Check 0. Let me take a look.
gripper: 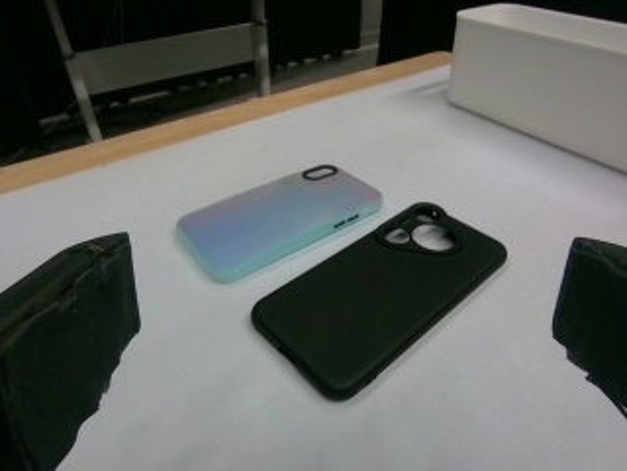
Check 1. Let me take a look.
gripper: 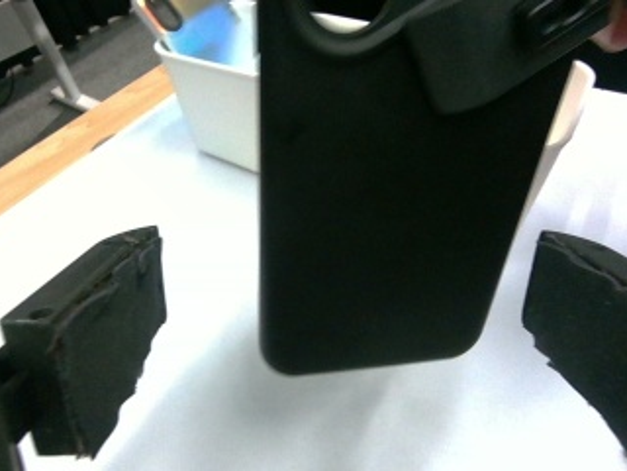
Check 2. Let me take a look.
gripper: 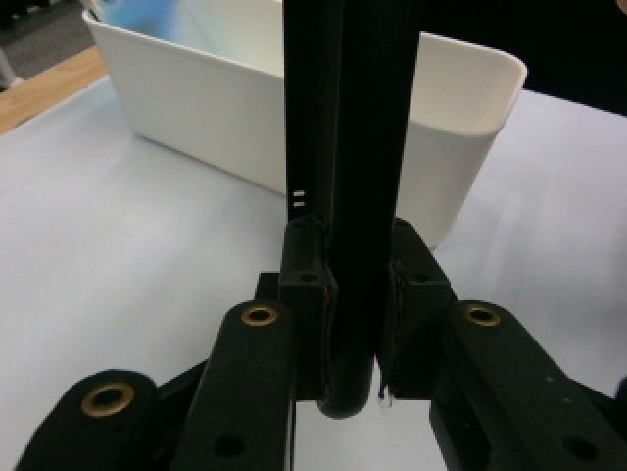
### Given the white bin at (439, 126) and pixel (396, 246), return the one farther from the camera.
The white bin at (439, 126).

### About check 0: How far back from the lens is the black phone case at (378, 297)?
Around 250 mm.

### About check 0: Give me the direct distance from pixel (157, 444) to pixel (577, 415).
Around 198 mm.

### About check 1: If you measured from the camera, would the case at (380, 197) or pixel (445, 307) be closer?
The case at (380, 197).

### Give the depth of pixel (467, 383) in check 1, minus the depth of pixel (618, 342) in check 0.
150 mm.

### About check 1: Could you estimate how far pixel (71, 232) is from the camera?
Around 318 mm.

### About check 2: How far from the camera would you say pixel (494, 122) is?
Around 206 mm.

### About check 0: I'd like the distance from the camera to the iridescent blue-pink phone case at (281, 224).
Around 305 mm.

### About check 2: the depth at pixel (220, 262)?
Around 266 mm.

